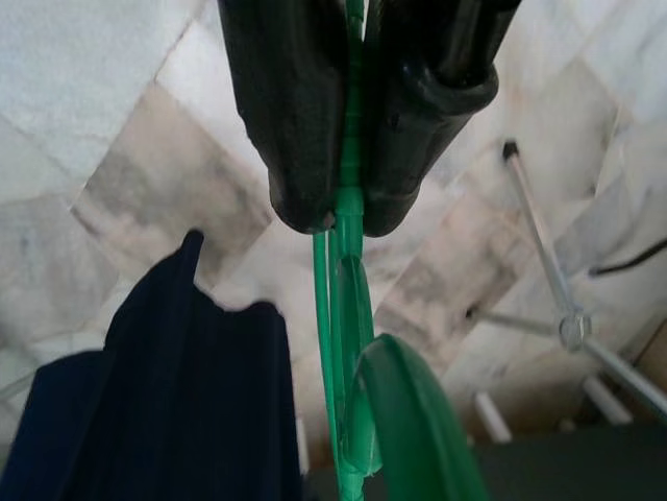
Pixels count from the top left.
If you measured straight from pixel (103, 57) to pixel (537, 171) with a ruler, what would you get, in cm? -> Approximately 81.3 cm.
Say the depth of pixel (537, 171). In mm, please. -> Approximately 871 mm.
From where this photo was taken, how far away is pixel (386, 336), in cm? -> Approximately 6.3 cm.
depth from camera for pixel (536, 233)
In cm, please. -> Approximately 78.5 cm.
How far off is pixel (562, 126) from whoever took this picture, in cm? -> Approximately 82.4 cm.
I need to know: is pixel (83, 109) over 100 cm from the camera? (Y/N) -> N.
